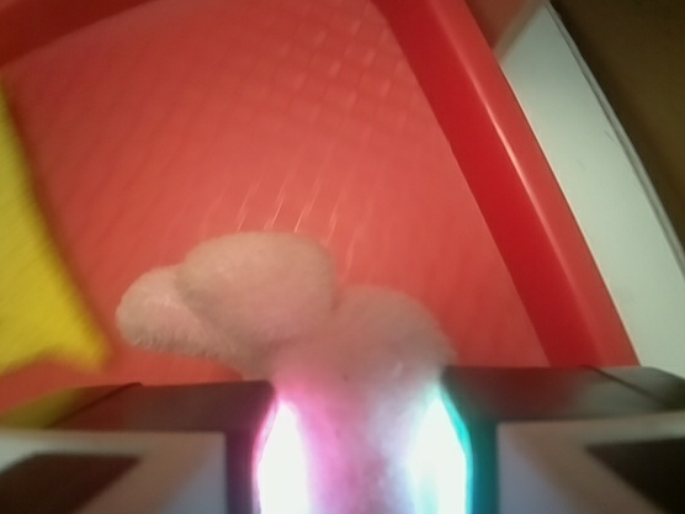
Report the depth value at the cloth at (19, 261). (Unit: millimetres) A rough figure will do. 105 mm.
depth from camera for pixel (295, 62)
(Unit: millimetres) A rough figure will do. 122 mm.
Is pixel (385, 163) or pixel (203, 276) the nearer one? Pixel (203, 276).
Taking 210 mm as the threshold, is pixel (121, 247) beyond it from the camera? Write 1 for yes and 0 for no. 0
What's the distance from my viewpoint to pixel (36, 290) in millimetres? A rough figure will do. 105 mm.
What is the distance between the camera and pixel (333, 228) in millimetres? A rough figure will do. 117 mm.
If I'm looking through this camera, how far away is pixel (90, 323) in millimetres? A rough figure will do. 107 mm.
